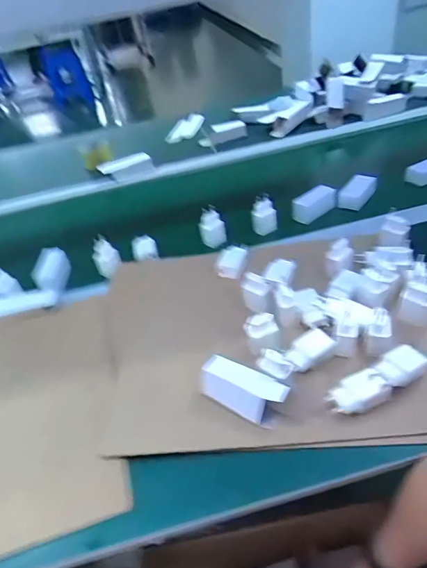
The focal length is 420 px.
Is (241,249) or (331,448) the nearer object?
(331,448)

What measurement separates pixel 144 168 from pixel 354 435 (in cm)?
84.0

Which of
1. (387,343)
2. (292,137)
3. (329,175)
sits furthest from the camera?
(329,175)

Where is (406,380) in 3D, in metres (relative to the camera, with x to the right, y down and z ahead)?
(0.236, 0.118, 0.514)

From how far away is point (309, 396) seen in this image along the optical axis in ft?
1.767

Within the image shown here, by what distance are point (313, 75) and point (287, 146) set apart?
0.828 ft

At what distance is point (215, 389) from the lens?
0.542 m

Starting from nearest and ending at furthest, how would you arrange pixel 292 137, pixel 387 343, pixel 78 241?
1. pixel 387 343
2. pixel 78 241
3. pixel 292 137

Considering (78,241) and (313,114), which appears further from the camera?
(313,114)

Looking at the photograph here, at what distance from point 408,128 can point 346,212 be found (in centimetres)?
47.2

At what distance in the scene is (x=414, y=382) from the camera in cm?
53.1

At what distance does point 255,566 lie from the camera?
0.901m

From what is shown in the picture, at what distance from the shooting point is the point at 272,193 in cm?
126.5

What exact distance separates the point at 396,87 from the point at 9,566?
138.8 cm

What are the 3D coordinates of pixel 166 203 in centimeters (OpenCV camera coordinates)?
(-12.9, -22.2, 114.9)

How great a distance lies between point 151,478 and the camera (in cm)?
50.1

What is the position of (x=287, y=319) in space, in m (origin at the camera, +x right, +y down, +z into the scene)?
(0.109, 0.052, 0.620)

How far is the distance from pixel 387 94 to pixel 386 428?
1.056m

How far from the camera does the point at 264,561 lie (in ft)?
2.912

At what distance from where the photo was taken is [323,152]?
1.189 metres

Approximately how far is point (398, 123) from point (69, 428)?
3.617ft

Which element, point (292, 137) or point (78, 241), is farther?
point (292, 137)

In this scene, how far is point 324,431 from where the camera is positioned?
50.7cm
